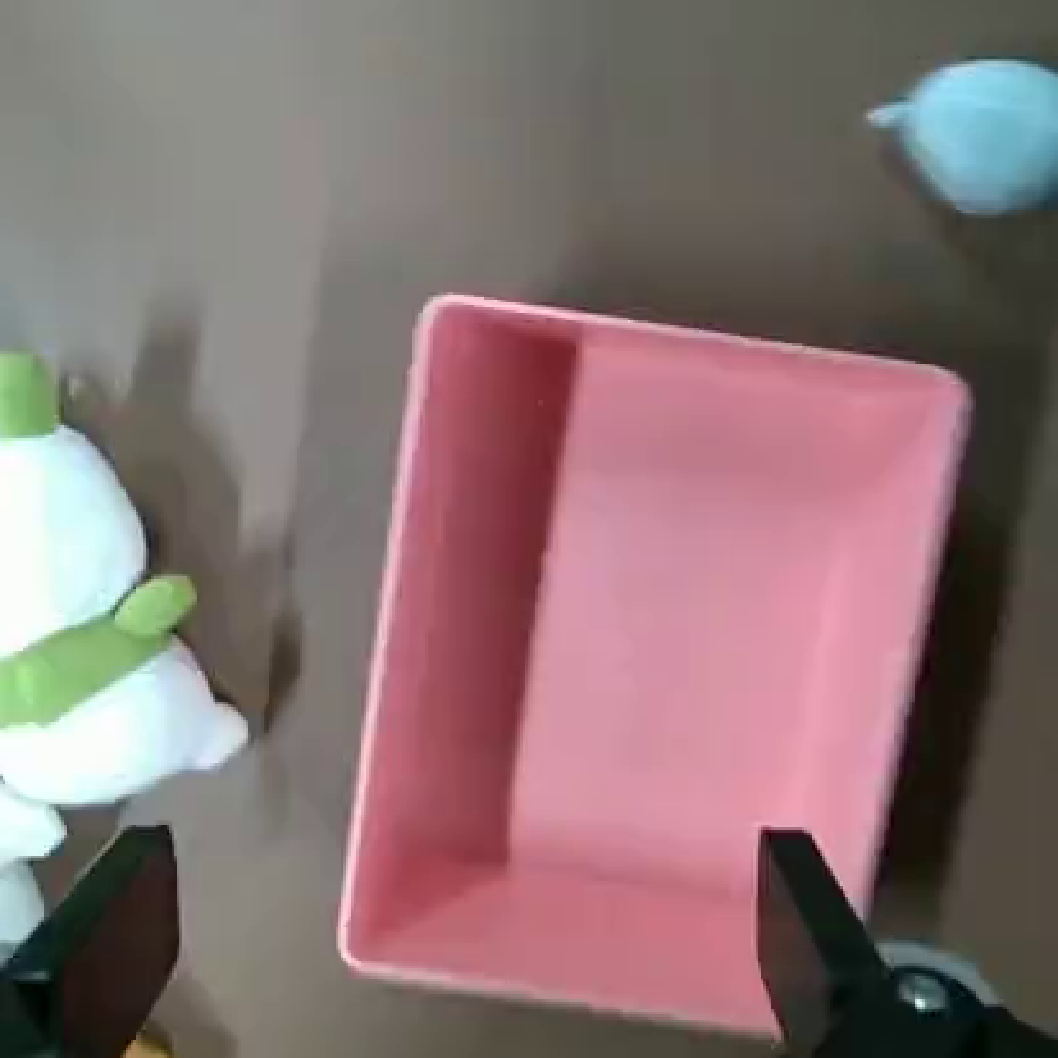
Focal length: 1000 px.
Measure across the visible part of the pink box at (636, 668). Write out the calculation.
Actual span ~ 23.4 cm
Endpoints: (380, 630), (905, 708)
Span in pixels = sqrt((905 - 380)**2 + (708 - 630)**2) = 531 px
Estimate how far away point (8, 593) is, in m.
0.47
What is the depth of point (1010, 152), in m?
0.46
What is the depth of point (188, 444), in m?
0.55
